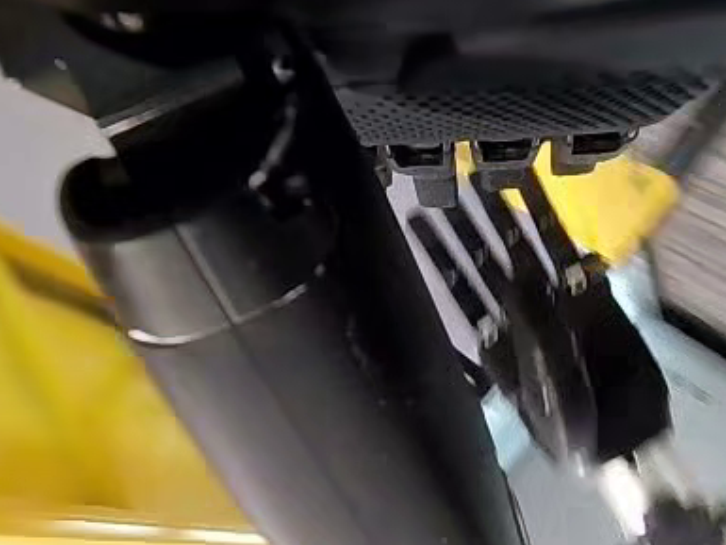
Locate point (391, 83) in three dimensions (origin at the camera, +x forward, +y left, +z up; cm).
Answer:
(7.0, -0.4, 2.2)

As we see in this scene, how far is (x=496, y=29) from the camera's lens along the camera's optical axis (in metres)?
0.061

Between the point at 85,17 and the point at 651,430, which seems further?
the point at 651,430

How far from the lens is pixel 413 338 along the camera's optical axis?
2.96 inches

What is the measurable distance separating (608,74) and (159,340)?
6.0 cm

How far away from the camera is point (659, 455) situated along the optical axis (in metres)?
0.281

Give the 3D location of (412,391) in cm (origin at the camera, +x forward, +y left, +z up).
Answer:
(7.3, -0.7, -1.5)

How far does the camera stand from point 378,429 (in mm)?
70

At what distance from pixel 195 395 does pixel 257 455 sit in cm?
1.1

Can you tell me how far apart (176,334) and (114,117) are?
21 millimetres

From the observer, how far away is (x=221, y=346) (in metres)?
0.063

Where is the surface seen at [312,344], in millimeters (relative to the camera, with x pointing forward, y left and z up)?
(65, 5, -8)

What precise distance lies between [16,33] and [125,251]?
25 mm

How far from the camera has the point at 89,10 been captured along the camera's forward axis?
0.192 ft

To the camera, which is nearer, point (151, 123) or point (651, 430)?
point (151, 123)

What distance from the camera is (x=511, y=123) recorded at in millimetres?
79

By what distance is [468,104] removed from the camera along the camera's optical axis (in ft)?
0.243

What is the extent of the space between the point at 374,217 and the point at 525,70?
0.081ft

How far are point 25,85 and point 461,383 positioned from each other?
0.203 feet

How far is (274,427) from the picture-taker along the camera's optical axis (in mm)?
68
